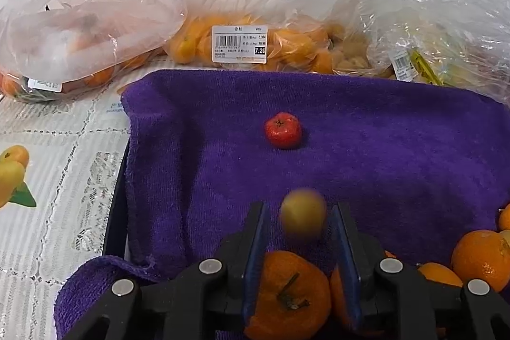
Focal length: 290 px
> Is the claim 'the small red fruit seen at (281, 129) is nearer the camera than the orange seen at (483, 256)' false? Answer in JSON.
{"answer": "yes"}
> Does reaching the small red fruit seen at (281, 129) with the camera take a longer move than reaching the orange seen at (483, 256)? Answer in JSON.
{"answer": "yes"}
> Which way would you flick the small red fruit seen at (281, 129), left or right from the camera's view, to widen its gap to the orange seen at (483, 256)? Answer in JSON.
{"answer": "left"}
> If an outpainting tool extended the scene outward past the small red fruit seen at (281, 129), away from the orange seen at (483, 256), which border would grow, right or left? Answer in JSON.
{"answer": "left"}
